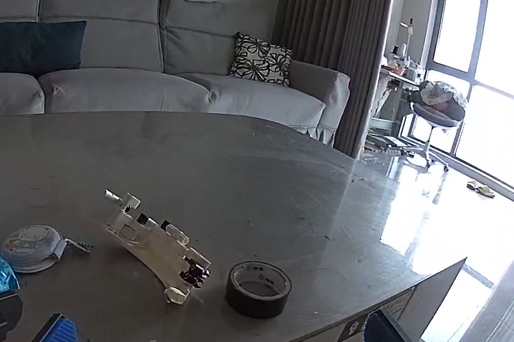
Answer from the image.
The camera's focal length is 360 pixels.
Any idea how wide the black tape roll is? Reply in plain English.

I'd estimate 4.6 centimetres.

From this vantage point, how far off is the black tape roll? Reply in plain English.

It's roughly 26.3 centimetres from the lens.

